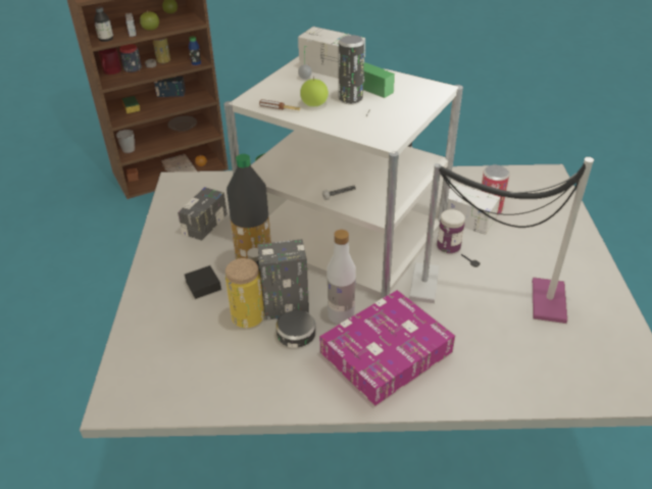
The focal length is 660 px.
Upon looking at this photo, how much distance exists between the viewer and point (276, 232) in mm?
1669

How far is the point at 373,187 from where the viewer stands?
1.491 meters

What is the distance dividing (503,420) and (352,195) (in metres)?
0.567

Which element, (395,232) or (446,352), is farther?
(395,232)

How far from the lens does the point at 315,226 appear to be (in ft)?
5.533

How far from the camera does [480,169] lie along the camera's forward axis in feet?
6.239

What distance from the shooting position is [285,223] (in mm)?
1698

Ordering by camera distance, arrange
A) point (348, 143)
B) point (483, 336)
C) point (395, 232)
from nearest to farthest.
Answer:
1. point (348, 143)
2. point (483, 336)
3. point (395, 232)

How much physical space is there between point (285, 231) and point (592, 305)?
2.456 feet

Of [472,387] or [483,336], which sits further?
[483,336]

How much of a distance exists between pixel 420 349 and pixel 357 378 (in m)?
0.141

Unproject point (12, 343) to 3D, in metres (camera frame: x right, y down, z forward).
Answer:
(-1.264, 0.399, 2.658)

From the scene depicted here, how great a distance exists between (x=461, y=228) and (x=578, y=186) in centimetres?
34.2

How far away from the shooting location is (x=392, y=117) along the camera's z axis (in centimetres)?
135.6

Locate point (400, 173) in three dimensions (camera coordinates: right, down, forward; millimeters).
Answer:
(174, -167, 1534)

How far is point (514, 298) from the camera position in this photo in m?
1.498

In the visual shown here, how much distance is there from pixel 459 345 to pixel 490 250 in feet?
1.087

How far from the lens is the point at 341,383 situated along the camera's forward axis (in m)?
1.321

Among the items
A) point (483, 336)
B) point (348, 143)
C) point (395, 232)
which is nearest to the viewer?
point (348, 143)

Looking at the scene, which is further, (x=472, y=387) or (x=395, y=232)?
(x=395, y=232)

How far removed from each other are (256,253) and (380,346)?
34.4cm

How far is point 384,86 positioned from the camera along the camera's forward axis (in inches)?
55.27

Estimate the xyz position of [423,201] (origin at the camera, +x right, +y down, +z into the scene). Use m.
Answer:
(0.266, -0.117, 1.788)
